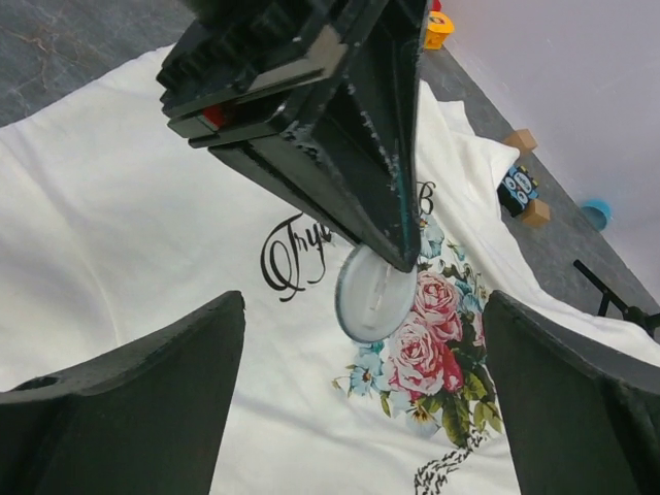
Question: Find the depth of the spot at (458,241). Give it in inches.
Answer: 18.9 inches

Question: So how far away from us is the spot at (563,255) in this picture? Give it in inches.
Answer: 22.3 inches

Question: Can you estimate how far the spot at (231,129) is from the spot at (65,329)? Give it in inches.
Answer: 9.0 inches

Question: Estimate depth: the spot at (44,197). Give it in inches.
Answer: 12.5 inches

